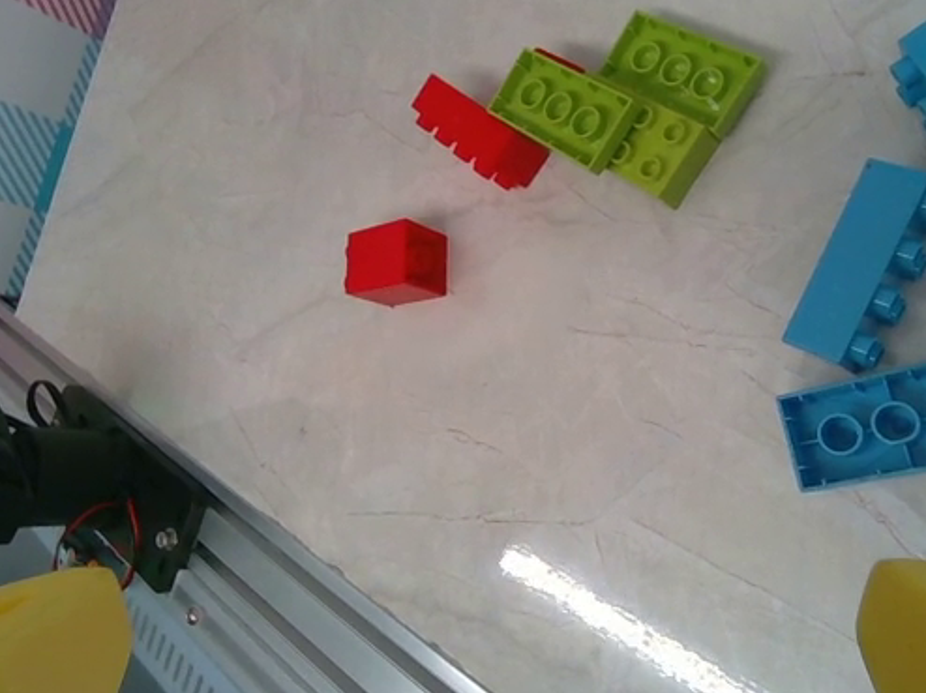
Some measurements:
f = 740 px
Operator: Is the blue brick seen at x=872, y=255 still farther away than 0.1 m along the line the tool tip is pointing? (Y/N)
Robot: Y.
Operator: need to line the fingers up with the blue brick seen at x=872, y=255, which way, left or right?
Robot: Right.
